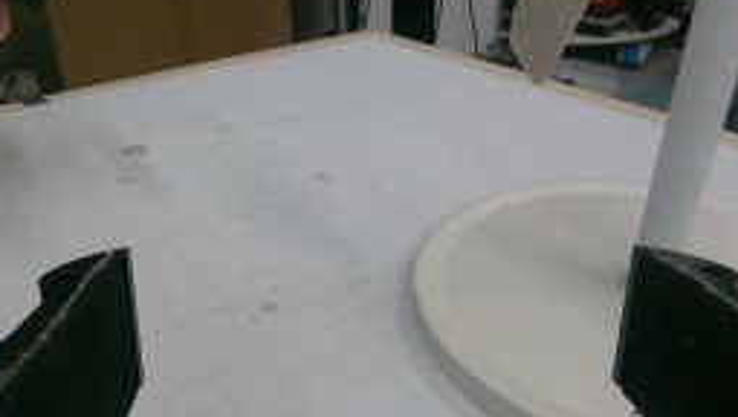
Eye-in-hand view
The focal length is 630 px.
**Guess how far the spot at pixel (x=232, y=30) is from the lens. (Unit: cm) Format: JSON**
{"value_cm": 196.2}

**Guess how far the spot at pixel (x=314, y=50) is from the lens. (Unit: cm) Format: JSON**
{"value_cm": 71.3}

**Guess how far the spot at pixel (x=120, y=41) is from the lens. (Unit: cm) Format: JSON**
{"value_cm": 180.9}

